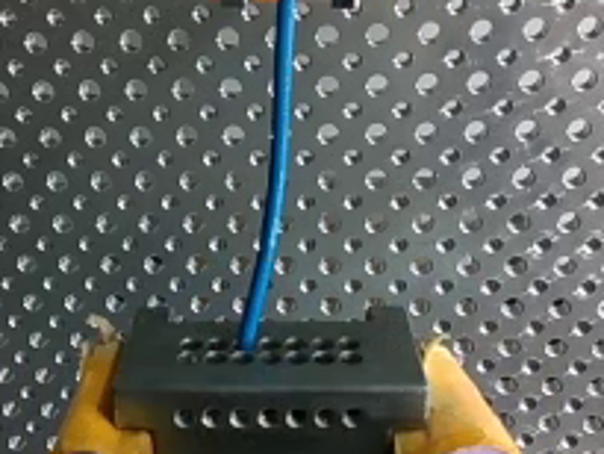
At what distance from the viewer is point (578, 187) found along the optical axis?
0.375m

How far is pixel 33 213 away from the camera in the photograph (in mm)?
393

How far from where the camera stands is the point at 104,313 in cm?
41.0

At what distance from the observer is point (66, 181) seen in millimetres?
386

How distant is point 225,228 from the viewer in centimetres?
39.0

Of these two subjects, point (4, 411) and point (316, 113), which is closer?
point (316, 113)

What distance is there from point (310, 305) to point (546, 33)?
15.1 cm

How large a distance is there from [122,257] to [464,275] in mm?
153

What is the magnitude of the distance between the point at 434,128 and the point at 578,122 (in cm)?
5.7

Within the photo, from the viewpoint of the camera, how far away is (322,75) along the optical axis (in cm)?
36.2

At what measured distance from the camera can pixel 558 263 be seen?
0.388 m

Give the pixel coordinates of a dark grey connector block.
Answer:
(272, 364)

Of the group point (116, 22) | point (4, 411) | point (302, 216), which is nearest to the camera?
point (116, 22)

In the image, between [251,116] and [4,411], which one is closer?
[251,116]

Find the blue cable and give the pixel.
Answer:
(278, 145)

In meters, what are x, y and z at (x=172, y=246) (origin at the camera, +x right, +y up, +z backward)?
(-0.058, -0.009, -0.395)

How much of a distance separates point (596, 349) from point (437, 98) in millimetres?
137

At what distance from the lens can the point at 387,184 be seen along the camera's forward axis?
0.379 meters

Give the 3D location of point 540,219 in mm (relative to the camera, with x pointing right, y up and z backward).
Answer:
(100, 3, -381)
